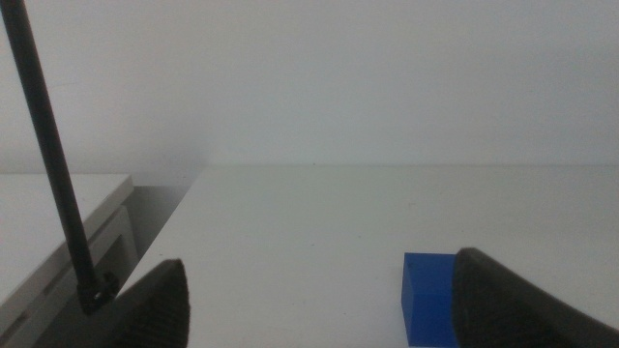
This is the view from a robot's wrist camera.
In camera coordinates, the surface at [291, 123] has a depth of 641 mm.
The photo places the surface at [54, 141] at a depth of 428 mm.
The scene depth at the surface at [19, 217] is 556 mm.
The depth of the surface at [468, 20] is 563 mm.
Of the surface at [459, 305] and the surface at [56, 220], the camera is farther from the surface at [56, 220].
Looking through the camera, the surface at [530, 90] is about 597 mm away.
